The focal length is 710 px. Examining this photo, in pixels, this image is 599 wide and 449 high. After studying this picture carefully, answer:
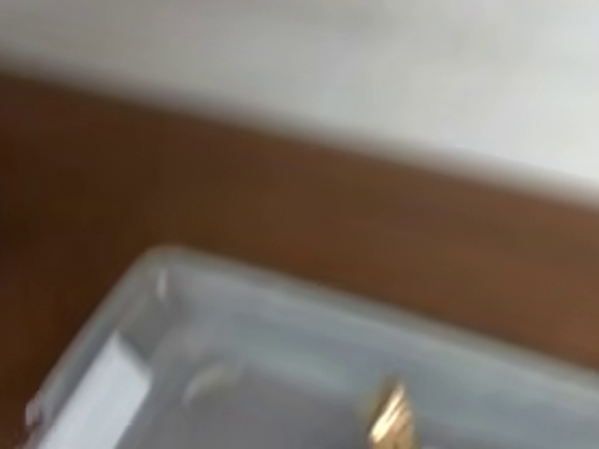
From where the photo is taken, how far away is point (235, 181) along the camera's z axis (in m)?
0.60

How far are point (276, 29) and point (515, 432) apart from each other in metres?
0.34

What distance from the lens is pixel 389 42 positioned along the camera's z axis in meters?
0.52

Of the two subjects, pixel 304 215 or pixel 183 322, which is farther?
pixel 304 215

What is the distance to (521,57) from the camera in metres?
0.48

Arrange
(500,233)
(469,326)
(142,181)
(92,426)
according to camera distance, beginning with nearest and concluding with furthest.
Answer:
(92,426), (469,326), (500,233), (142,181)

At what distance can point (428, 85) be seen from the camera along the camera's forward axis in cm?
53.5

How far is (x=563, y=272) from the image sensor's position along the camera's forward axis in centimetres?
51.3

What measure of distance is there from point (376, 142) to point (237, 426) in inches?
10.43

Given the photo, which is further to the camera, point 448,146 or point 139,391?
point 448,146

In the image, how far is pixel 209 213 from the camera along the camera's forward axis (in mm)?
587

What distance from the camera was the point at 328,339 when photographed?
43.7cm

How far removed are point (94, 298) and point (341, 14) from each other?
0.27 m

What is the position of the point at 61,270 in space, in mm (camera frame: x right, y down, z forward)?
(-170, 35, 570)

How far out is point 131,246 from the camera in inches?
22.70

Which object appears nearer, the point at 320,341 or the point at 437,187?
the point at 320,341

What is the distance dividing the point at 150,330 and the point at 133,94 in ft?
0.96

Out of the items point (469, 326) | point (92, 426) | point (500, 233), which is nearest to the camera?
point (92, 426)

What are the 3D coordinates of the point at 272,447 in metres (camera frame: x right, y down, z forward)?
(-0.016, 0.142, 0.455)

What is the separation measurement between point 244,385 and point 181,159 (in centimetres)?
22.2

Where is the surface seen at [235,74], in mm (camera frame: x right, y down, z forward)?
(-49, -122, 612)

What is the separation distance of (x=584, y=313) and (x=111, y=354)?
31.8cm

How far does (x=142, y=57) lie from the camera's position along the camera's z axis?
0.64 m
